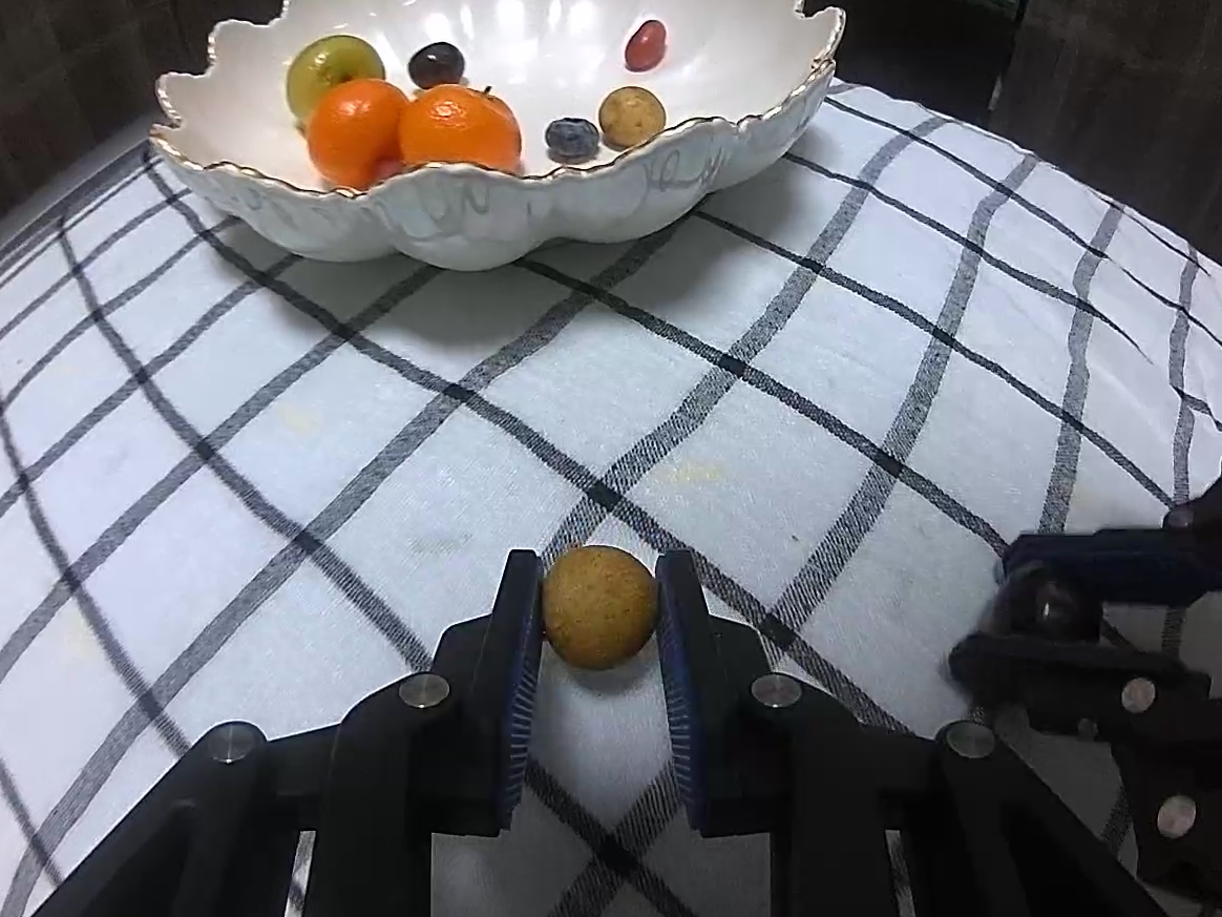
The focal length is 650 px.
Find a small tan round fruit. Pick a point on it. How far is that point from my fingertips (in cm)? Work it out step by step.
Where the fingertips would meet: pixel (596, 578), depth ≈ 13.1 cm
Small tan round fruit: pixel (599, 621), depth ≈ 10.7 cm
Ahead = object depth − fingertip depth = 10.7 − 13.1 = -2.4 cm
Right of the fingertips ≈ 0.1 cm
Down from the fingertips ≈ 0.2 cm
Total distance = √(ahead² + right² + down²) = √((-2.4)² + 0.1² + 0.2²) = 2.4 cm
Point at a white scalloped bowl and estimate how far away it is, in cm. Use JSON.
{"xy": [448, 217], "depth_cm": 15.3}
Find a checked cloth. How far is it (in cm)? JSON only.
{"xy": [291, 449], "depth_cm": 17.1}
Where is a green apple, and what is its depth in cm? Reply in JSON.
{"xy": [333, 70], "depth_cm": 24.1}
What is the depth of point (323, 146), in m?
0.21
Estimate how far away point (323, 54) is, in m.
0.24
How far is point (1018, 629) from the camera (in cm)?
11.6
